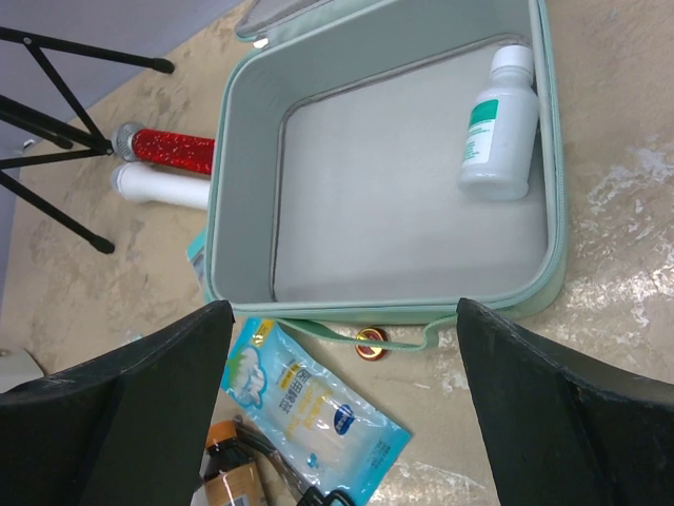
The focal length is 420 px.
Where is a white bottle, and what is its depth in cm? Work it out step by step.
Position in the image: (503, 116)
Opposite edges: (491, 199), (512, 45)
Apparent span = √((512 - 491)² + (199 - 45)²) = 155 px
Physical span ≈ 10.4 cm
Distance = focal length · physical span / apparent span = 420 · 10.4 / 155 = 28.2 cm
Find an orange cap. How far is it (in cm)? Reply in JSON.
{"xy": [223, 431], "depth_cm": 35.4}
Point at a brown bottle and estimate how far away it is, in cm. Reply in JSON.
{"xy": [233, 480], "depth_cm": 32.9}
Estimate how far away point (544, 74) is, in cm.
22.5
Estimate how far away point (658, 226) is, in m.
0.25
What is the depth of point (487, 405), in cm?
11.7
